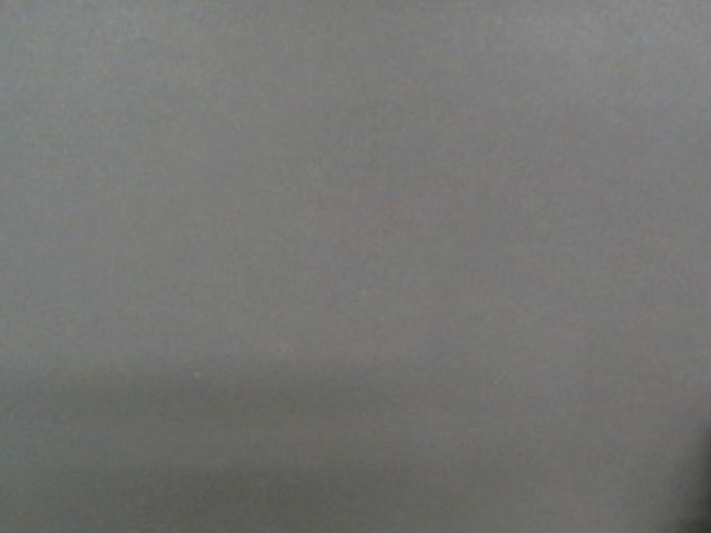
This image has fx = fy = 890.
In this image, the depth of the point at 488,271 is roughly 56 cm.
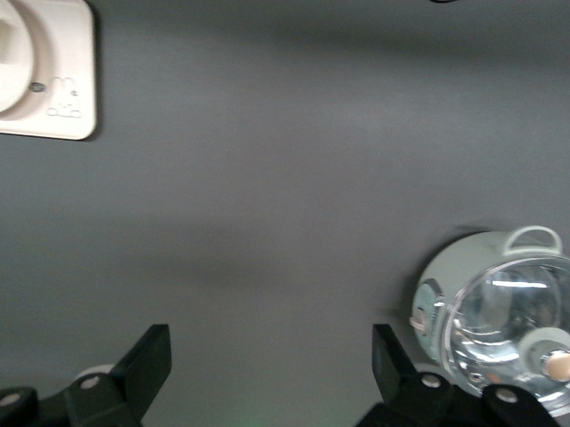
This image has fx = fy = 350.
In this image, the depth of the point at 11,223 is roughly 62 cm.
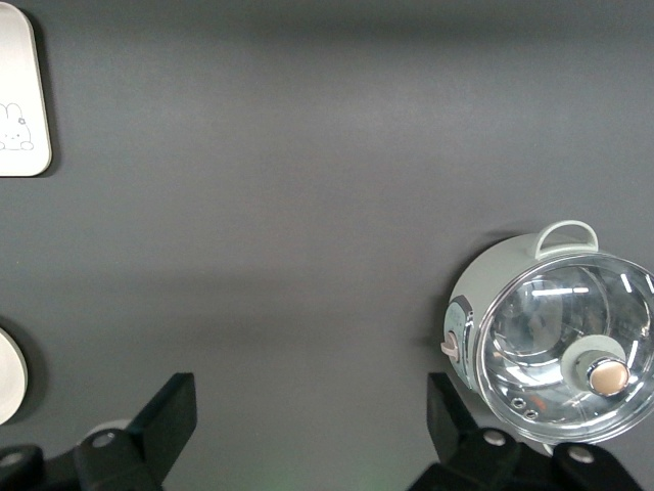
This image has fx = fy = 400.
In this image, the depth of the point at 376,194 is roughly 56 cm.
